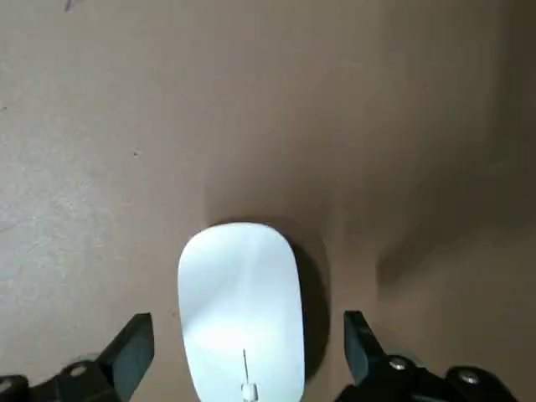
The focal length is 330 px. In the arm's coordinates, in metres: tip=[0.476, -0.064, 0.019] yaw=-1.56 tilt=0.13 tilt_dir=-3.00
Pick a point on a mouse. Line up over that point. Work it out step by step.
Mouse: pixel (240, 306)
Where the gripper would land: (251, 316)
Offset right in the picture ~ -0.004 m
Offset up in the picture ~ 0.006 m
Picture right, in the arm's axes = (cos(yaw), sin(yaw)) = (cos(-1.56), sin(-1.56)) = (0.011, -1.000)
Picture up, in the arm's axes = (-sin(yaw), cos(yaw)) = (1.000, 0.011)
Move = offset right * picture right + offset up * picture up = -0.004 * (0.011, -1.000) + 0.006 * (1.000, 0.011) = (0.006, 0.004) m
Goal = tip + move = (0.476, -0.064) + (0.006, 0.004) = (0.482, -0.060) m
Distance to move = sqrt(0.006**2 + 0.004**2) = 0.007 m
Lined up to begin with (within 0.02 m)? 0.007 < 0.02, so yes
